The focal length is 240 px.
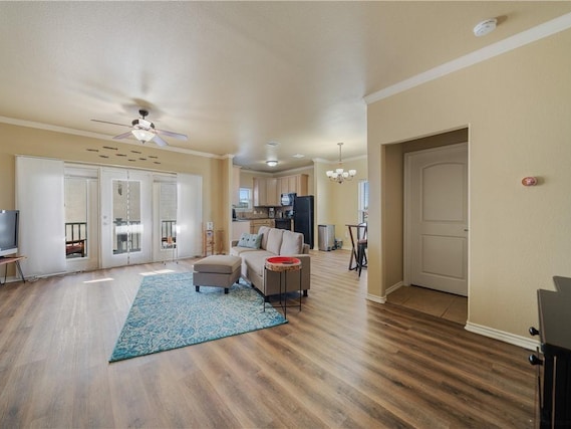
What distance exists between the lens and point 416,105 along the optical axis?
9.65 feet

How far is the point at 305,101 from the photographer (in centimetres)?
350

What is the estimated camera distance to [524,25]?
2155 mm

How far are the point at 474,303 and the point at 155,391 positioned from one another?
3.03m

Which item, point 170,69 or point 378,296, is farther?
point 378,296

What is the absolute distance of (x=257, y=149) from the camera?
6057mm

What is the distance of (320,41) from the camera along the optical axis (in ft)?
7.32

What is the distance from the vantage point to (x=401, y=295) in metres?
3.59

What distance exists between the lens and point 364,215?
24.0 ft

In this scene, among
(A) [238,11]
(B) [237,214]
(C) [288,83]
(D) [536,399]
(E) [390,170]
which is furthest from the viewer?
(B) [237,214]

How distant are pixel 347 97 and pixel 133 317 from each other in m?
3.94

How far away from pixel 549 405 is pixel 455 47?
9.25ft

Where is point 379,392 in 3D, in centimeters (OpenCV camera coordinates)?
(64, 123, 169)

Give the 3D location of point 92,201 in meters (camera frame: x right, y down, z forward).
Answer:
(-4.04, -0.27, 4.77)

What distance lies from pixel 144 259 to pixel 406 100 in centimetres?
592

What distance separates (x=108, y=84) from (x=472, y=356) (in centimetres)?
476

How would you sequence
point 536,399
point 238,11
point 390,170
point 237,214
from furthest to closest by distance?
point 237,214 → point 390,170 → point 238,11 → point 536,399

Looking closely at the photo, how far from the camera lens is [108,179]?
4.90m

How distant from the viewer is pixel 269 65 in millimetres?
2587

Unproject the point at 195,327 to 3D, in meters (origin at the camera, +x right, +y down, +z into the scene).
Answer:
(-0.98, 1.21, 2.53)

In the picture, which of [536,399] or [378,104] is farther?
[378,104]

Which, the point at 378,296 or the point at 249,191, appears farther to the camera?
the point at 249,191

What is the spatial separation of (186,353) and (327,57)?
3161 millimetres
